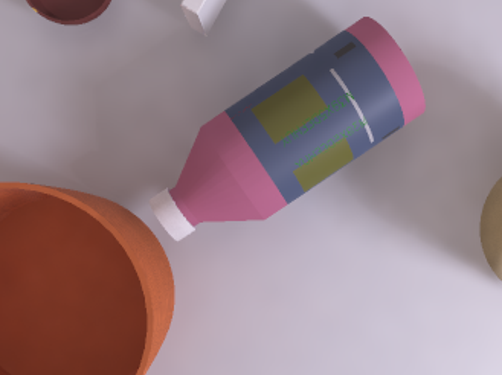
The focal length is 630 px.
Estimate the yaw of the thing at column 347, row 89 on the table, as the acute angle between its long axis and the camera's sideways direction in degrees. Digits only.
34
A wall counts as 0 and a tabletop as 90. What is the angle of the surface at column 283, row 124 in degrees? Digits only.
81
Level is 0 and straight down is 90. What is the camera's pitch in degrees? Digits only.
88
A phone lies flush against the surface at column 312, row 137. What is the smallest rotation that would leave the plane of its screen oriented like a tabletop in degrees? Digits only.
18
